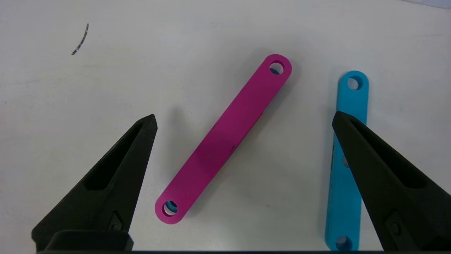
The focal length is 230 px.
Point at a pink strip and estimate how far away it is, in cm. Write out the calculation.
Location: (205, 161)
Edge pixels: (161, 220), (285, 58)
Span in the image = sqrt((285 - 161)**2 + (220 - 58)**2) = 204 px
True span ~ 12.9 cm
Depth = focal length * true span / span in the image = 230 * 12.9 / 204 = 14.5 cm
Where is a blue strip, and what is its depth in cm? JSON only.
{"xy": [345, 198], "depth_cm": 13.9}
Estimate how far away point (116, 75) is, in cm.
16.5
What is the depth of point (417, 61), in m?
0.156
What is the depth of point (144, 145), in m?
0.110
